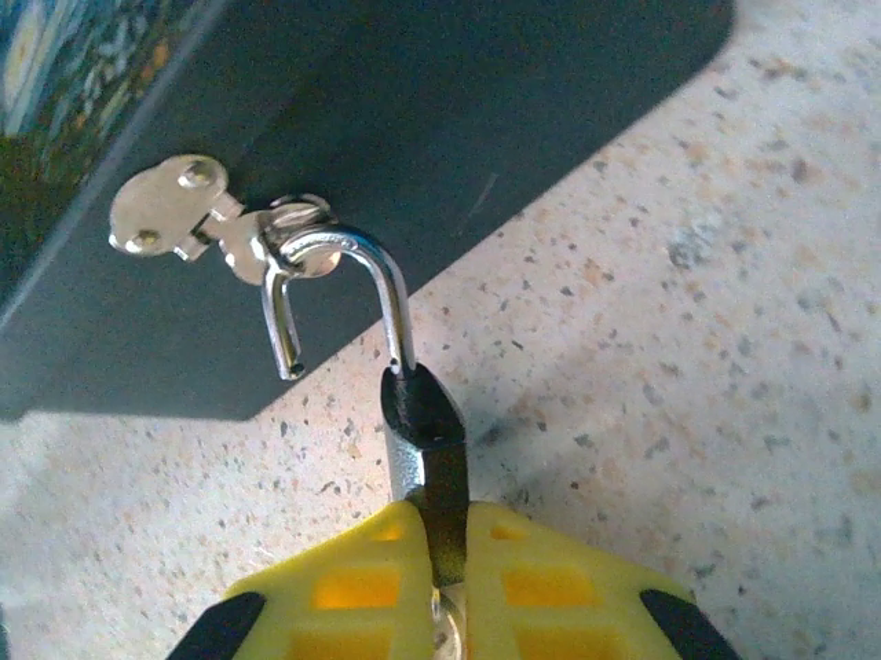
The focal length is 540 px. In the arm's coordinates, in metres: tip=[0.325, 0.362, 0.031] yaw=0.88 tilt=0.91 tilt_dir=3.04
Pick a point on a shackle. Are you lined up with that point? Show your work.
Shackle: pixel (394, 296)
Going straight down, the gripper lands at: (509, 526)
Gap right in the picture ≈ -0.003 m
Gap up in the picture ≈ 0.041 m
Picture right, in the arm's axes = (cos(yaw), sin(yaw)) = (cos(0.88), sin(0.88)) = (0.637, 0.771)
Picture up, in the arm's axes = (-sin(yaw), cos(yaw)) = (-0.771, 0.637)
Move = gap right × picture right + gap up × picture up = -0.003 × (0.637, 0.771) + 0.041 × (-0.771, 0.637) = (-0.034, 0.024) m
Target = tip + move = (0.325, 0.362) + (-0.034, 0.024) = (0.291, 0.386) m
Distance to move = √((-0.034)² + 0.024²) = 0.042 m
Lined up (within 0.02 m)? 0.042 ≥ 0.02, so no
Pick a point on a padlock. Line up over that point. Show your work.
Padlock: pixel (424, 440)
Going straight down, the gripper lands at: (509, 526)
Gap right in the picture ≈ 0.001 m
Gap up in the picture ≈ 0.016 m
Picture right, in the arm's axes = (cos(yaw), sin(yaw)) = (cos(0.88), sin(0.88)) = (0.637, 0.771)
Picture up, in the arm's axes = (-sin(yaw), cos(yaw)) = (-0.771, 0.637)
Move = gap right × picture right + gap up × picture up = 0.001 × (0.637, 0.771) + 0.016 × (-0.771, 0.637) = (-0.012, 0.011) m
Target = tip + move = (0.325, 0.362) + (-0.012, 0.011) = (0.313, 0.373) m
Distance to move = √((-0.012)² + 0.011²) = 0.016 m
Lined up already (within 0.02 m)? 0.016 < 0.02, so yes
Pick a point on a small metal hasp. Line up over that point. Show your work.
Small metal hasp: pixel (179, 206)
Going straight down, the gripper lands at: (509, 526)
Gap right in the picture ≈ -0.017 m
Gap up in the picture ≈ 0.048 m
Picture right, in the arm's axes = (cos(yaw), sin(yaw)) = (cos(0.88), sin(0.88)) = (0.637, 0.771)
Picture up, in the arm's axes = (-sin(yaw), cos(yaw)) = (-0.771, 0.637)
Move = gap right × picture right + gap up × picture up = -0.017 × (0.637, 0.771) + 0.048 × (-0.771, 0.637) = (-0.048, 0.017) m
Target = tip + move = (0.325, 0.362) + (-0.048, 0.017) = (0.277, 0.379) m
Distance to move = √((-0.048)² + 0.017²) = 0.051 m
Lined up already (within 0.02 m)? 0.051 ≥ 0.02, so no
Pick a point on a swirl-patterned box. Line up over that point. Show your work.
Swirl-patterned box: pixel (453, 123)
Going straight down, the gripper lands at: (509, 526)
Gap right in the picture ≈ 0.013 m (measured in the arm's xy plane; from this camera angle, the point appears left of the landing spot)
Gap up in the picture ≈ 0.068 m
Picture right, in the arm's axes = (cos(yaw), sin(yaw)) = (cos(0.88), sin(0.88)) = (0.637, 0.771)
Picture up, in the arm's axes = (-sin(yaw), cos(yaw)) = (-0.771, 0.637)
Move = gap right × picture right + gap up × picture up = 0.013 × (0.637, 0.771) + 0.068 × (-0.771, 0.637) = (-0.044, 0.053) m
Target = tip + move = (0.325, 0.362) + (-0.044, 0.053) = (0.281, 0.415) m
Distance to move = √((-0.044)² + 0.053²) = 0.069 m
Lined up already (within 0.02 m)? 0.069 ≥ 0.02, so no
